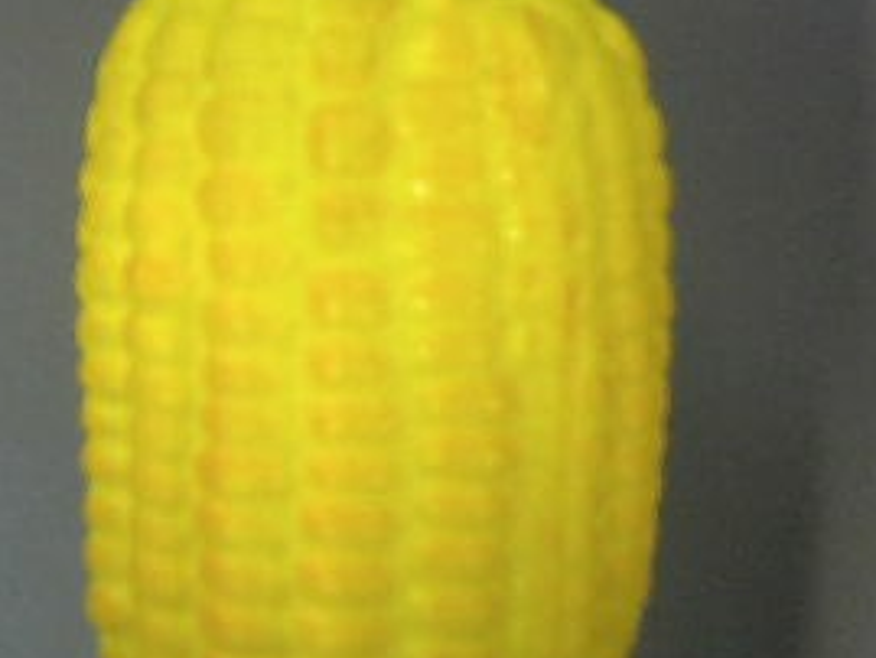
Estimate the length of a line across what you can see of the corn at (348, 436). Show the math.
True size: about 4.7 cm
Edges: (86, 436), (662, 436)
Apparent size = 662 - 86 = 576 px
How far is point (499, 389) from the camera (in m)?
0.11
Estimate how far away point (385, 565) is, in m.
0.11
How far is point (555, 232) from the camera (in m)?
0.11
